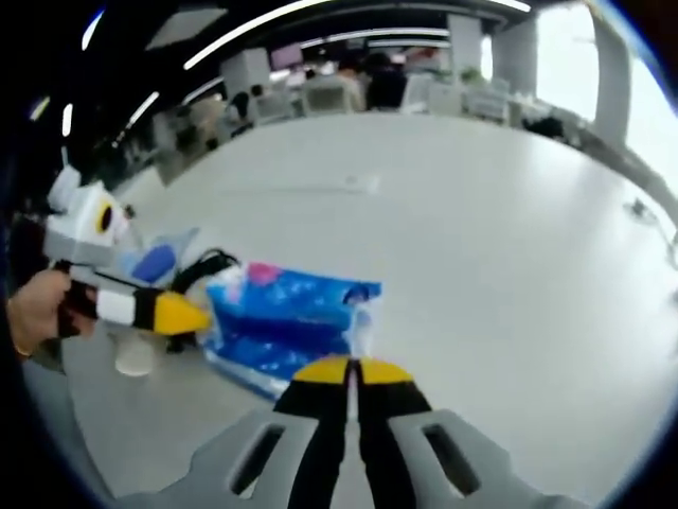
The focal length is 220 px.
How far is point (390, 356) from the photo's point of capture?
0.147 meters

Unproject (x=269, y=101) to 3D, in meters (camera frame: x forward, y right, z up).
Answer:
(2.076, -0.939, 1.873)

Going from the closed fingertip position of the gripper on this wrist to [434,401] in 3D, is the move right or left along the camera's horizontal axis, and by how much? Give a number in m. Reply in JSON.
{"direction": "right", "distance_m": 0.045}

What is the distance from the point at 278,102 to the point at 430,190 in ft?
9.020

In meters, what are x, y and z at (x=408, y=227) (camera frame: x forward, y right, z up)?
(0.237, 0.065, 0.034)

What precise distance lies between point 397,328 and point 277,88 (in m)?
3.005

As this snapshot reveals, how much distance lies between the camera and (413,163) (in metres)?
0.348

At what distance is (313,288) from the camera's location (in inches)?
7.24

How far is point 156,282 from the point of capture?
0.716 feet

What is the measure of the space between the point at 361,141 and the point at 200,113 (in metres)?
4.812

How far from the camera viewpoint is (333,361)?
3.92 inches

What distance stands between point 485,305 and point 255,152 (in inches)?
25.05

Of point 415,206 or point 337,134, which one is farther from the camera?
point 337,134

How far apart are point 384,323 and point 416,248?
0.086 meters

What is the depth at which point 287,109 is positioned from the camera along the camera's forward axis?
2256 mm

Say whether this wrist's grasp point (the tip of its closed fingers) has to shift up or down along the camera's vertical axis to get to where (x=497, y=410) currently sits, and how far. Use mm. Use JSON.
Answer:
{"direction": "down", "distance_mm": 48}

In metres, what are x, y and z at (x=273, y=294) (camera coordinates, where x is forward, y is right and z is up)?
(0.180, -0.063, -0.030)

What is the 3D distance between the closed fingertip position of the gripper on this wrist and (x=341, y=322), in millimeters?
23

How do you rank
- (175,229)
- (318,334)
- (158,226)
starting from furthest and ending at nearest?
(158,226), (175,229), (318,334)

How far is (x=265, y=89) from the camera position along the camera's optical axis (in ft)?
6.522

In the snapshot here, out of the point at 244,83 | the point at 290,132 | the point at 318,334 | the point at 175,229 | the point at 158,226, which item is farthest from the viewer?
the point at 244,83

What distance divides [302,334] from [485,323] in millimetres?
139

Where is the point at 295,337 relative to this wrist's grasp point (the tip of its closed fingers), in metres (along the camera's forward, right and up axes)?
(0.017, -0.048, 0.002)

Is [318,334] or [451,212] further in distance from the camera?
[451,212]

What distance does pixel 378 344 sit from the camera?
15.5cm

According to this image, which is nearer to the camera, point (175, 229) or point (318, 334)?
point (318, 334)

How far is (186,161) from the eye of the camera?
326.7cm
